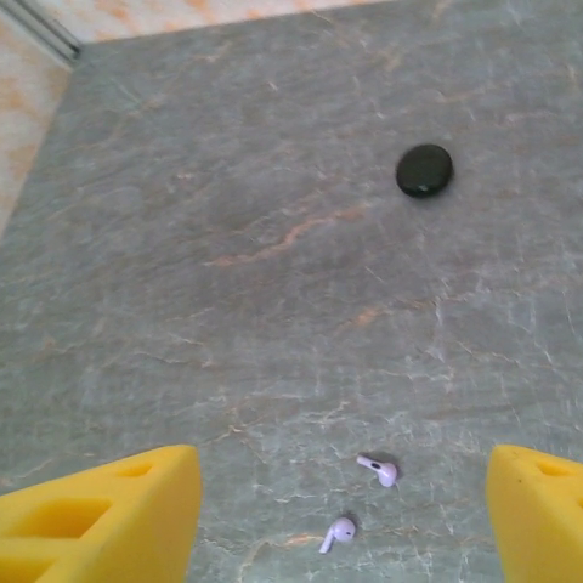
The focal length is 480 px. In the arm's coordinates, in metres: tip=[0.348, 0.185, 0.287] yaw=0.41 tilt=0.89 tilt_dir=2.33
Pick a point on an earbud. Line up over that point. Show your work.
Earbud: pixel (343, 528)
Spot straight below the gripper: (494, 467)
Error right in the image ≈ -0.110 m
Error up in the image ≈ -0.043 m
Image right, in the arm's axes = (cos(yaw), sin(yaw)) = (cos(0.41), sin(0.41)) = (0.917, 0.399)
Image up, in the arm's axes = (-sin(yaw), cos(yaw)) = (-0.399, 0.917)
Move = error right * image right + error up * image up = -0.110 * (0.917, 0.399) + (-0.043) * (-0.399, 0.917) = (-0.084, -0.083) m
New position = tip + move = (0.348, 0.185) + (-0.084, -0.083) = (0.264, 0.102) m
Length of the move = sqrt((-0.084)^2 + (-0.083)^2) = 0.118 m
Lined up to begin with (within 0.02 m)? 0.118 >= 0.02, so no
